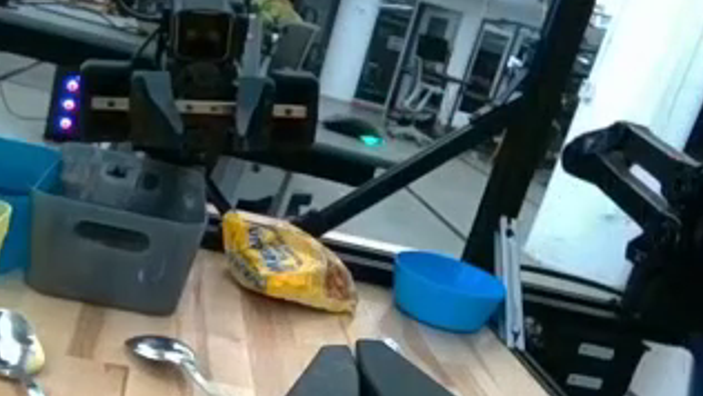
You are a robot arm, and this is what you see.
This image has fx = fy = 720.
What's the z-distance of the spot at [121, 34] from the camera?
about 117.7 centimetres
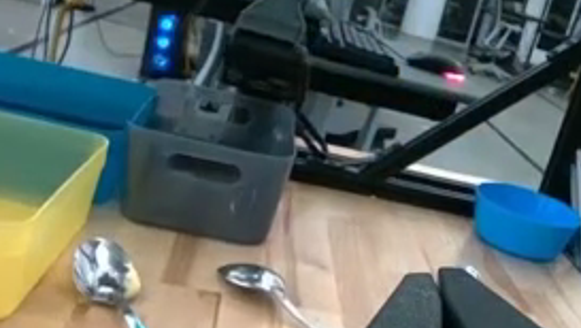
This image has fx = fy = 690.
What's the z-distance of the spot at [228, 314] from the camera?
about 47.1 centimetres
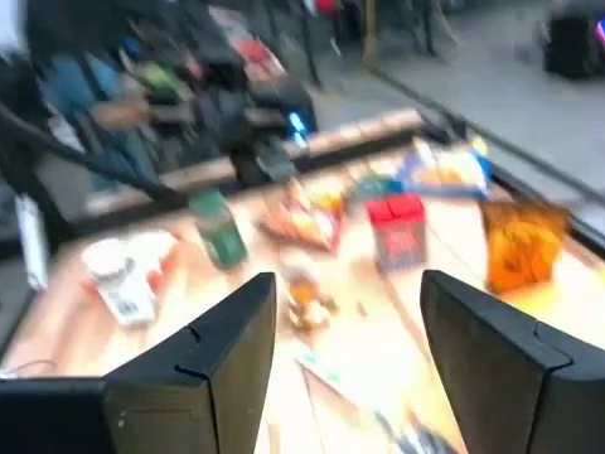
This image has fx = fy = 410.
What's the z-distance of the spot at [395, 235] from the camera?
about 47.7 centimetres
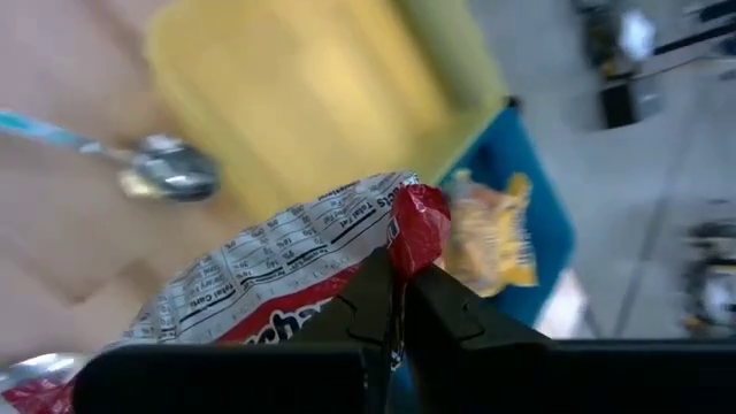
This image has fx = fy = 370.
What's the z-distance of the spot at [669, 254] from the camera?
about 325.2 centimetres
